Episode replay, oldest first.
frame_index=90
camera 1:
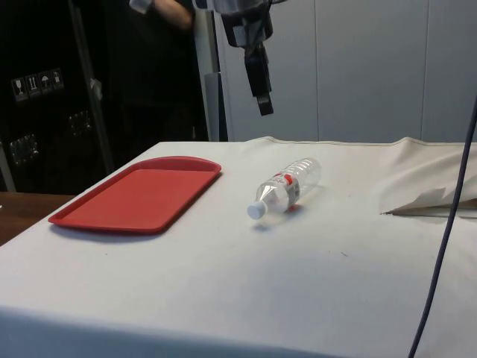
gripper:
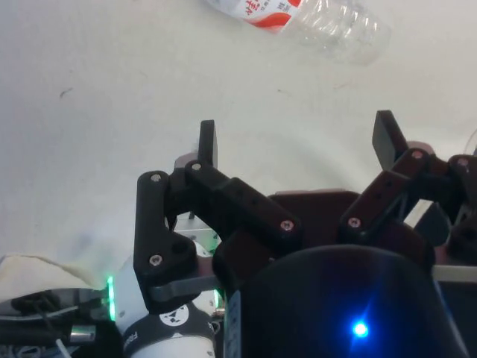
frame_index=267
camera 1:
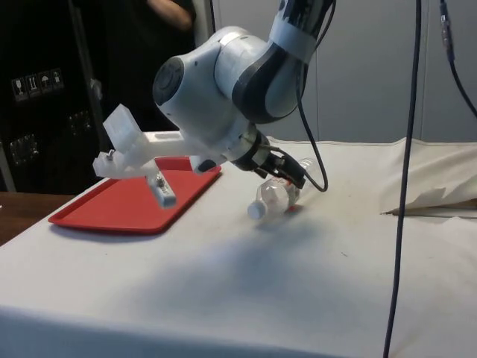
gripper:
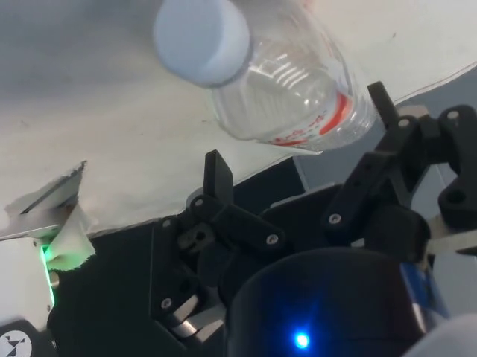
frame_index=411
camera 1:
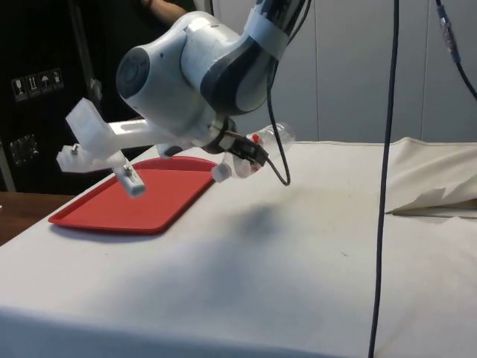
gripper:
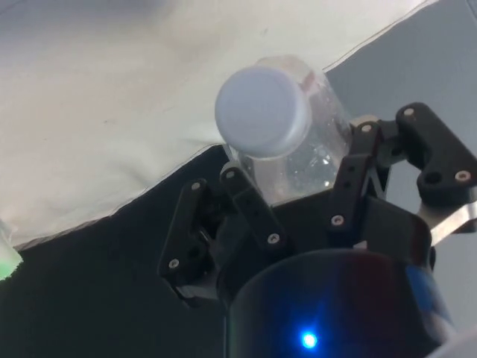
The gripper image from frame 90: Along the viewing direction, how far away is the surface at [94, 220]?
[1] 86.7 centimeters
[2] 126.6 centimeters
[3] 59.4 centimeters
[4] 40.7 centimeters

3

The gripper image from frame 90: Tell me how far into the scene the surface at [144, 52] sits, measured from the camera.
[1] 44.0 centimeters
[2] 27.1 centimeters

1

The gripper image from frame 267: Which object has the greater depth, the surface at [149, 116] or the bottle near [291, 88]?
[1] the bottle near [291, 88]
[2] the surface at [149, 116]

2

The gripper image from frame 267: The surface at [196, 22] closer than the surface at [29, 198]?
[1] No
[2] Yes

2

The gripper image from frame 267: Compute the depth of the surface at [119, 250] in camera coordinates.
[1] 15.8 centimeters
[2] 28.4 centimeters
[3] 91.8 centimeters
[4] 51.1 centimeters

3

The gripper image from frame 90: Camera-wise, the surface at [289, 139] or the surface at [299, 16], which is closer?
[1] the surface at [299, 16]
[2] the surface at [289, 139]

1

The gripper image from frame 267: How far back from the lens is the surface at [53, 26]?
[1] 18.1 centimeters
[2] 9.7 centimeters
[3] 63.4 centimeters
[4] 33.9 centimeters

1

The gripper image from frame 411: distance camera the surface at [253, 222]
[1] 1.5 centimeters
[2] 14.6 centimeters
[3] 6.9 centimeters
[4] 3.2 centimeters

2

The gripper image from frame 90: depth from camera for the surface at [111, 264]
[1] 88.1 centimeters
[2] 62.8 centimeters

2

